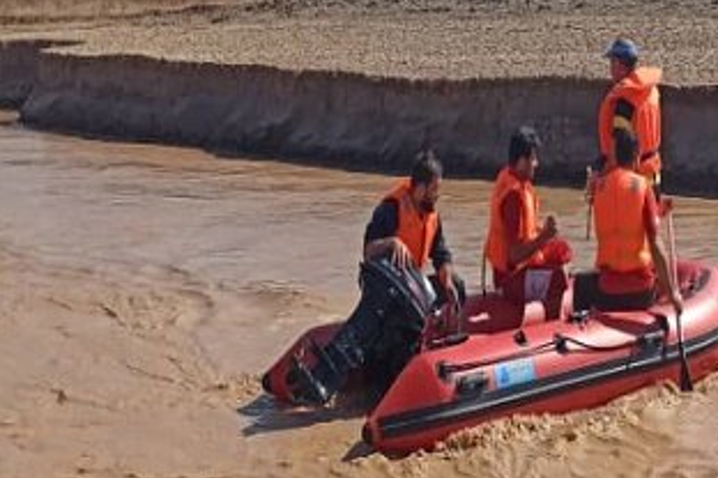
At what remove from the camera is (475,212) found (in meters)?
13.5

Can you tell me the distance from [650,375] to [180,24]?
67.4 ft

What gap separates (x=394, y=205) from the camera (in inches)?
282

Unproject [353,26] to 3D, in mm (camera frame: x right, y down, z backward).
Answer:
(-84, -3245, -22989)

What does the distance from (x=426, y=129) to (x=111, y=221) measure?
4.10m

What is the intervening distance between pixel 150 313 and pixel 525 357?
134 inches

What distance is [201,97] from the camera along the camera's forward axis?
1933 cm

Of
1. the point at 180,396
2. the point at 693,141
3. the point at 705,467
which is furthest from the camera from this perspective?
the point at 693,141

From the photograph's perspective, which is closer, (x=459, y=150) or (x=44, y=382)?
(x=44, y=382)

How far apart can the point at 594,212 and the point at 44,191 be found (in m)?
9.27

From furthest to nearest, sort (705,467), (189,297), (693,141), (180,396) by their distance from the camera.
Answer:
(693,141), (189,297), (180,396), (705,467)

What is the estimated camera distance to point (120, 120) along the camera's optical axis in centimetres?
2047

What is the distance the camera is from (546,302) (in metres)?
7.59

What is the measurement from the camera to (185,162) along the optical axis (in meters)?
17.7

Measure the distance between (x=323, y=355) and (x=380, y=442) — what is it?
718mm

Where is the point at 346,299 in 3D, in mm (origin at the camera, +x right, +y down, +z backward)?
(-83, 404, -9963)

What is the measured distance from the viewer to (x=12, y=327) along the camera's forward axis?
9.23 m

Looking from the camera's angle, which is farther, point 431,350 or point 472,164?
point 472,164

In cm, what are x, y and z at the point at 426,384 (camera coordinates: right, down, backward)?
(30, 64, -654)

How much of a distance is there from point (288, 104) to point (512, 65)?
2914 millimetres

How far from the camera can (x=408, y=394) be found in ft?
21.4

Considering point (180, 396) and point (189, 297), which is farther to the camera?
point (189, 297)

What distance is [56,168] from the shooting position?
57.1 ft
